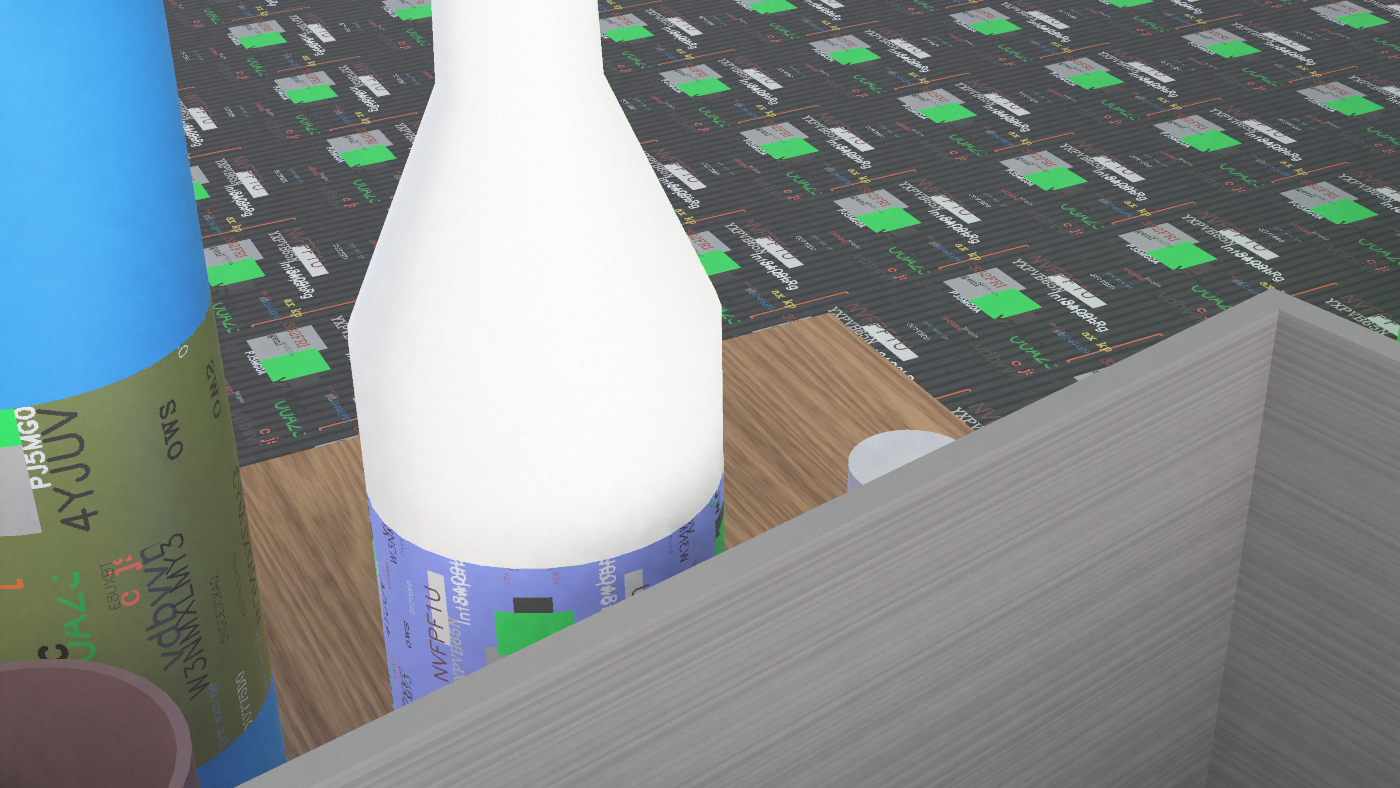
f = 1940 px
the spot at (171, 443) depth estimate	18 inches
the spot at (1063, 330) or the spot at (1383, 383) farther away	the spot at (1063, 330)
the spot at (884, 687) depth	15 inches
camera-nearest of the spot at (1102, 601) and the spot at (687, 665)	the spot at (687, 665)
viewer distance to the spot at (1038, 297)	84 inches
